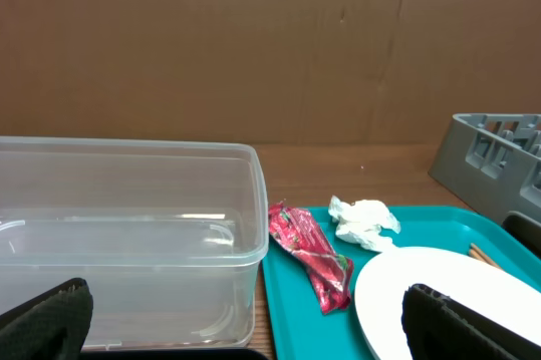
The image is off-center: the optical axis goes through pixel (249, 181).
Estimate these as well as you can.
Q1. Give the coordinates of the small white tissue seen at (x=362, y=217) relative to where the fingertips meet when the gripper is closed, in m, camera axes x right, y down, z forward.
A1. (0.134, 0.008, 0.283)

